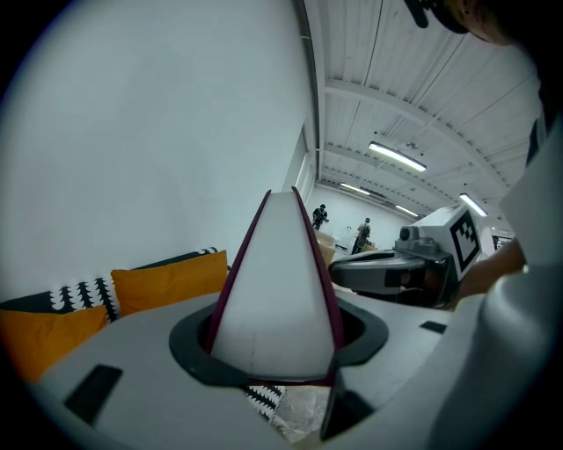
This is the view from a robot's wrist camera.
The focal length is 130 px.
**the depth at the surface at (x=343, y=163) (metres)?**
Approximately 3.73 m

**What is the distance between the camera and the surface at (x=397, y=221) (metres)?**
Approximately 4.53 m

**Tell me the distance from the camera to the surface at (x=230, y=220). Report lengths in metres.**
Approximately 0.91 m

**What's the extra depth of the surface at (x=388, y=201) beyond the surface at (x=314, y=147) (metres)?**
Approximately 1.50 m

